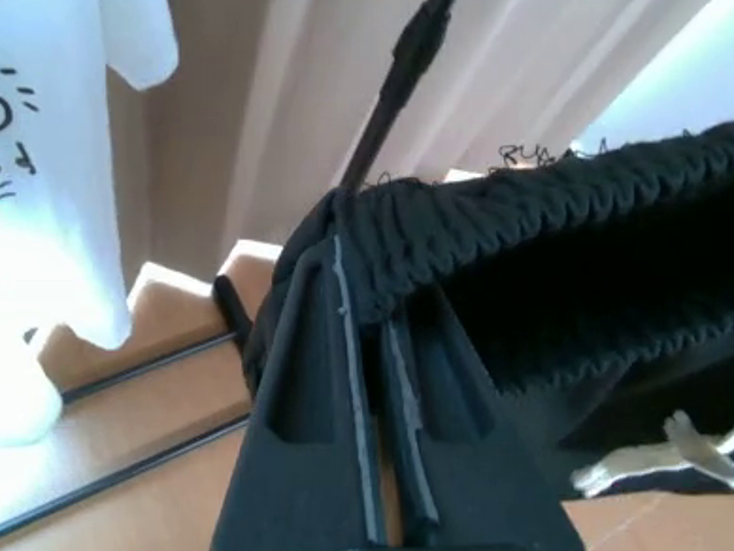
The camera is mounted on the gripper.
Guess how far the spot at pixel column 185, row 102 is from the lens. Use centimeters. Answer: 80.4 centimeters, roughly.
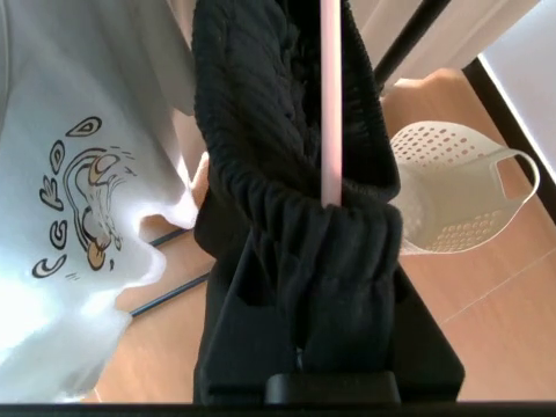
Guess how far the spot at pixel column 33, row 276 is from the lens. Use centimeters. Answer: 33.0 centimeters, roughly.
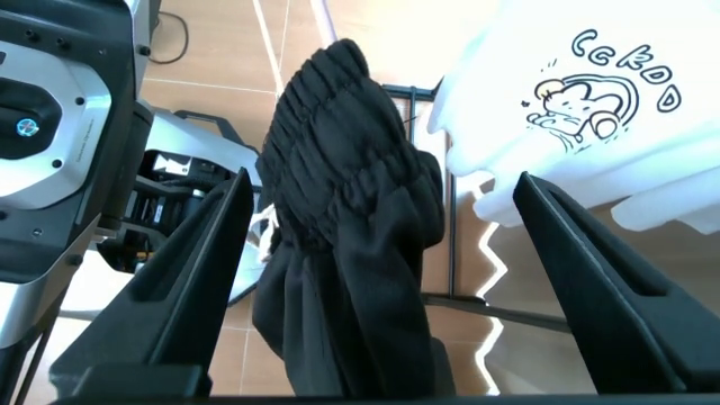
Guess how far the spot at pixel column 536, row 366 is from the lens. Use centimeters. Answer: 97.1 centimeters, roughly.
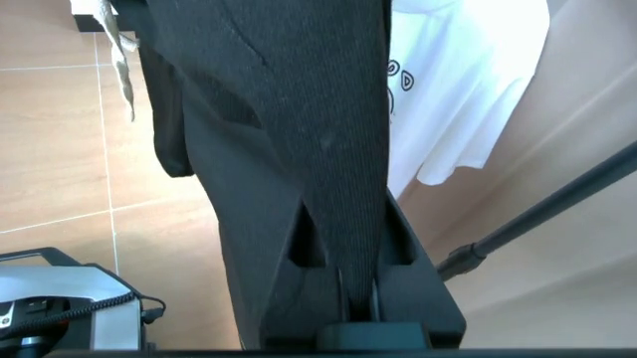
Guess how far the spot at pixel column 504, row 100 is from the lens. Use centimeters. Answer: 55.1 centimeters, roughly.
